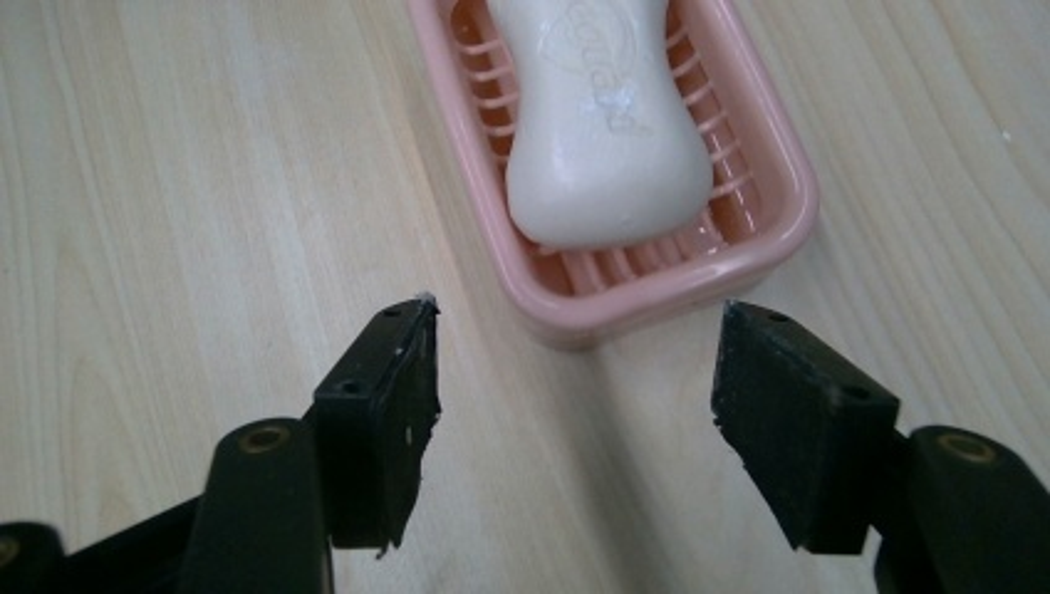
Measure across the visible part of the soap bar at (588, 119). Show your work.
Actual span ≈ 4.1 cm
Endpoints: (516, 127), (686, 110)
Span in pixels = sqrt((686 - 516)^2 + (127 - 110)^2) = 171 px
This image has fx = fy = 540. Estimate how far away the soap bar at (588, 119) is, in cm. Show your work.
Distance = focal length * actual span / span in pixels = 540 * 4.1 / 171 = 12.9 cm
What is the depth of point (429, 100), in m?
0.184
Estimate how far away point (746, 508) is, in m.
0.152
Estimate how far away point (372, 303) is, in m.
0.171
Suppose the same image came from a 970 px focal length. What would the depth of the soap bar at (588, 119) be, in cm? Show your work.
Distance = focal length * actual span / span in pixels = 970 * 4.1 / 171 = 23.3 cm
